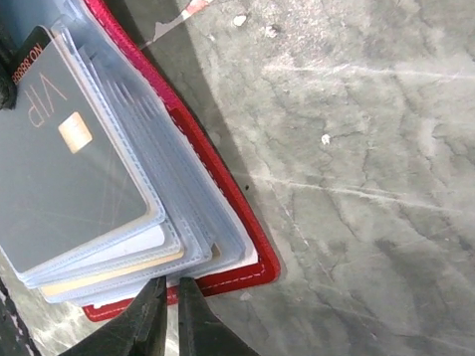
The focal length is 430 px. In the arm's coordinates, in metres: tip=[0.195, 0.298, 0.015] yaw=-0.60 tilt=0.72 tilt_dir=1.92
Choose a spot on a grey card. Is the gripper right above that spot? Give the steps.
Grey card: at (51, 186)
Where the gripper would land: (185, 276)
Error right in the image ≈ -0.031 m
Error up in the image ≈ 0.037 m
Image right, in the arm's axes = (cos(yaw), sin(yaw)) = (cos(-0.60), sin(-0.60)) = (0.825, -0.565)
Image up, in the arm's axes = (-sin(yaw), cos(yaw)) = (0.565, 0.825)
Move = error right × image right + error up × image up = -0.031 × (0.825, -0.565) + 0.037 × (0.565, 0.825) = (-0.005, 0.048) m
Target = tip + move = (0.195, 0.298) + (-0.005, 0.048) = (0.190, 0.346) m
Distance to move = √((-0.005)² + 0.048²) = 0.048 m
Lined up (within 0.02 m)? 0.048 ≥ 0.02, so no
